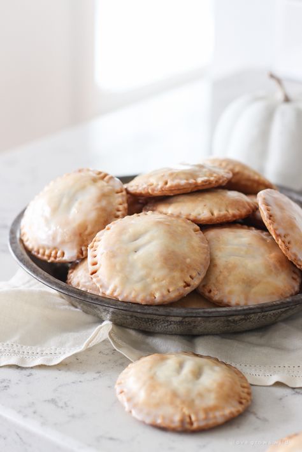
From the camera's point of view, which is nearer: the pumpkin stem located at (280, 86) or the glazed hand pie located at (183, 391)? Reply in plain English.
Should be the glazed hand pie.
I want to know how far the pumpkin stem located at (280, 86) is from the glazed hand pie located at (183, 391). Reply in plain English.
That's roughly 0.519 metres.
how far between pixel (136, 243) and pixel (278, 255)
Reply in plain English.
Somewhere around 0.109 metres.
Range to pixel (40, 342)? Reply in plain English.
It's roughly 0.728 metres from the lens.
Is pixel (136, 243) nearer the camera than pixel (197, 119) is? (yes/no)
Yes
